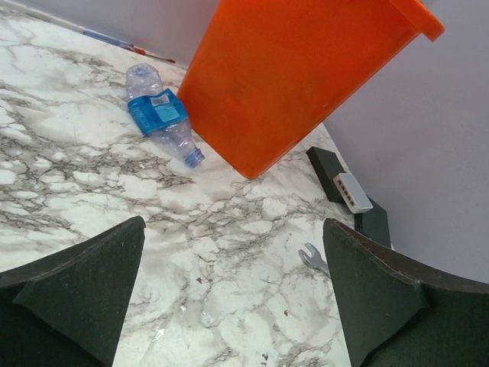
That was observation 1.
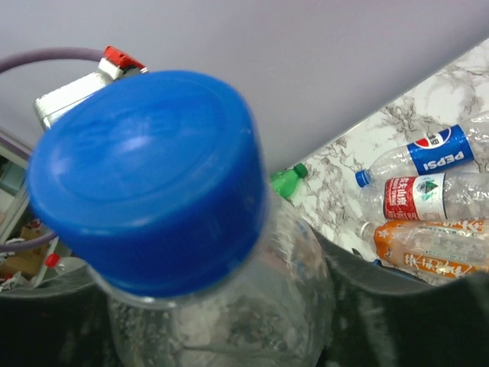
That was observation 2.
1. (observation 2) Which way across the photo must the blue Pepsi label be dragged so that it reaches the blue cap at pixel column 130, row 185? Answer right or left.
Left
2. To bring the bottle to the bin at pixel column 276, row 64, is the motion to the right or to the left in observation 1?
Right
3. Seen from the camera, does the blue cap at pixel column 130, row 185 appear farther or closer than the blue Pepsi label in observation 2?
Closer
